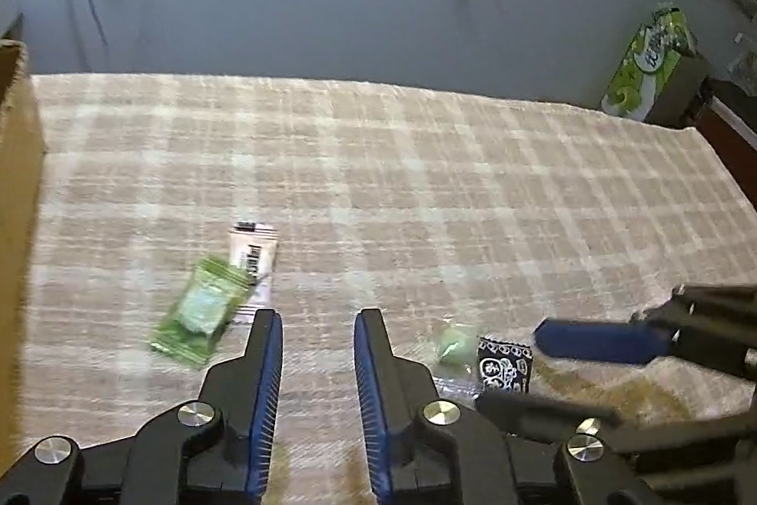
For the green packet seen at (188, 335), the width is 2.3 centimetres.
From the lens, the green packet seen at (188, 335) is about 17.5 centimetres away.
